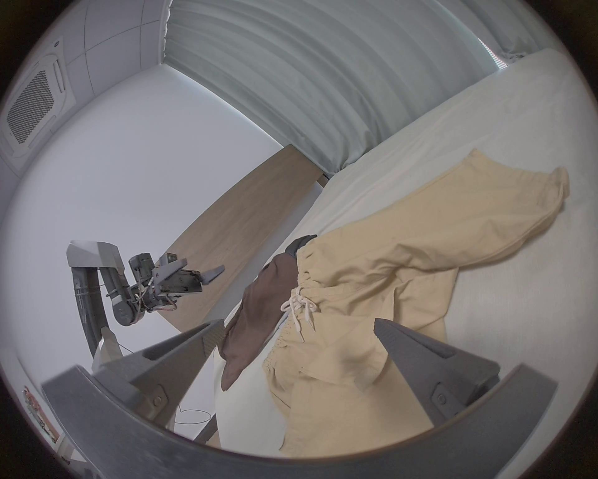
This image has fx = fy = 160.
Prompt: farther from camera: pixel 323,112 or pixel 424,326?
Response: Pixel 323,112

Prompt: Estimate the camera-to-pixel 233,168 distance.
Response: 1068 millimetres

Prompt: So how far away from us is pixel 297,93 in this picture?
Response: 895 millimetres

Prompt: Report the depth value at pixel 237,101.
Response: 1087 millimetres

